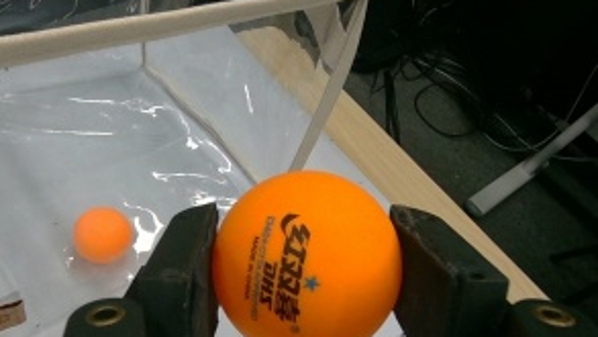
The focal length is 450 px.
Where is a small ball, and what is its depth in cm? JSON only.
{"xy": [101, 237], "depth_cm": 30.0}
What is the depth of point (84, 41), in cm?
14.7
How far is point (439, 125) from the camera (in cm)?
162.0
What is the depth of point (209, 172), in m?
0.40
